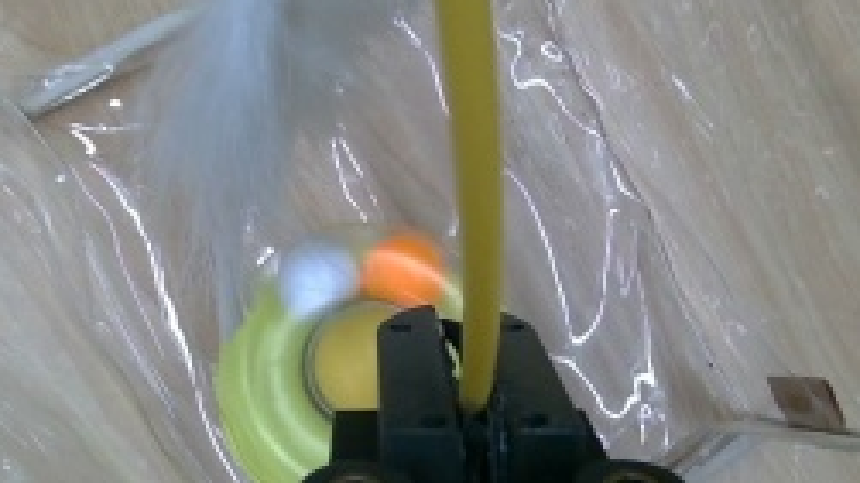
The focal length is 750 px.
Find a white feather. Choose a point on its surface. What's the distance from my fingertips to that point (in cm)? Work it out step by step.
Where the fingertips would meet: at (448, 358), depth ≈ 11.2 cm
White feather: at (251, 73), depth ≈ 27.6 cm
Ahead = object depth - fingertip depth = 27.6 - 11.2 = 16.4 cm
Right of the fingertips ≈ -6.0 cm
Down from the fingertips ≈ -9.6 cm
Distance = √(ahead² + right² + down²) = √(16.4² + (-6.0)² + (-9.6)²) = 19.9 cm
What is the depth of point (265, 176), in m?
0.28
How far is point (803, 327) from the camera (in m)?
0.30
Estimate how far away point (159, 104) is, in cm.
27.2
